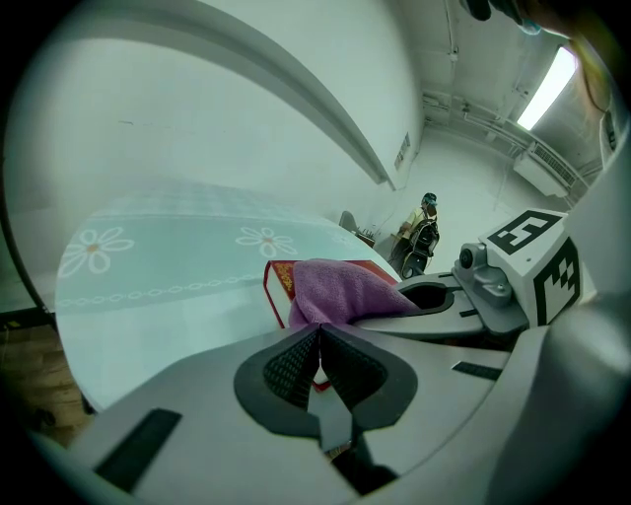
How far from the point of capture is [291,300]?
0.157m

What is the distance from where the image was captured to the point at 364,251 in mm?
615

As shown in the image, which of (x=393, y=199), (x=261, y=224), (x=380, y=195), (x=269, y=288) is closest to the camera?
(x=269, y=288)

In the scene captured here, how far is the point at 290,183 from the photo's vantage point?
98.0 cm

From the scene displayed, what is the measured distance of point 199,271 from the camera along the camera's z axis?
0.626ft

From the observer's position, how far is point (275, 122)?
655 mm

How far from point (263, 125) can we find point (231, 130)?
182 millimetres

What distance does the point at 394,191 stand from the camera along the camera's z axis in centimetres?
246.5

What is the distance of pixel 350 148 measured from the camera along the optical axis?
120.5cm

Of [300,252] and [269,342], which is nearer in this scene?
[269,342]

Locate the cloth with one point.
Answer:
(339,291)

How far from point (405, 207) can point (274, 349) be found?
9.840 feet

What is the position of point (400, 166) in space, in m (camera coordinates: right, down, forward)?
(1.321, -1.336, 1.956)

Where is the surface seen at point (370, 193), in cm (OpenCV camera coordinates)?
(77.6, -83.1, 198.8)

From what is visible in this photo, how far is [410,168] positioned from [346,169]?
1.881 m

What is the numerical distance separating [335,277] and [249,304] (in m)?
0.127

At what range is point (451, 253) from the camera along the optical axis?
2.038 meters

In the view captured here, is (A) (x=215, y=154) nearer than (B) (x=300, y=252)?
No
